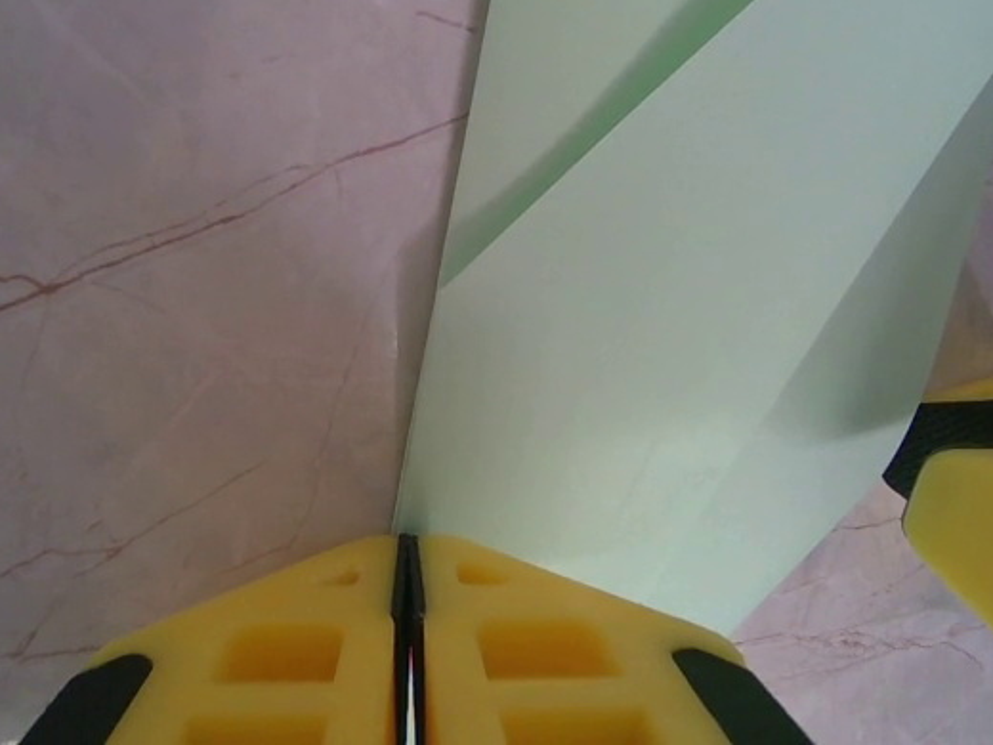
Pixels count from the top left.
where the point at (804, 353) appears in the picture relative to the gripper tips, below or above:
Above
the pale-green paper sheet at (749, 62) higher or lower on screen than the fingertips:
Higher
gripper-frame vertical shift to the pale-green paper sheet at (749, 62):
2.3 in up
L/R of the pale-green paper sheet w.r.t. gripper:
Right
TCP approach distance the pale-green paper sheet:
1.0 in
